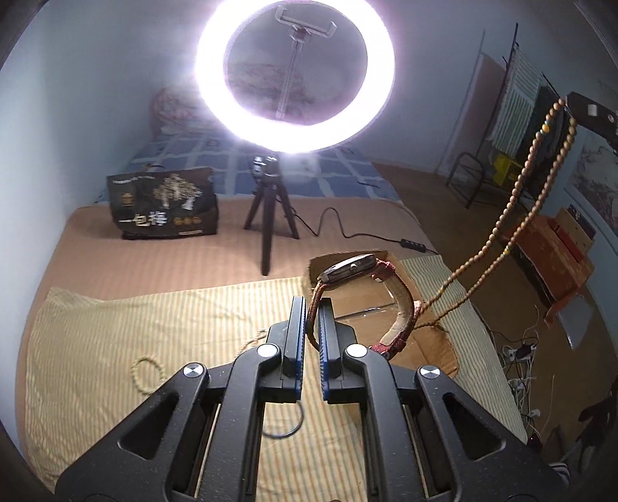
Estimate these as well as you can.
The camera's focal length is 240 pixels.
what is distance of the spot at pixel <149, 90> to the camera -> 0.715m.
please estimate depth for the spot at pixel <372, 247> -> 0.528m.
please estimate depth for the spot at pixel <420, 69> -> 1.269m.
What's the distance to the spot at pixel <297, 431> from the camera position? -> 0.238m.
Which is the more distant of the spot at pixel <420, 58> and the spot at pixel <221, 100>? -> The spot at pixel <420, 58>.
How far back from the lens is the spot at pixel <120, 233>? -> 0.418m.
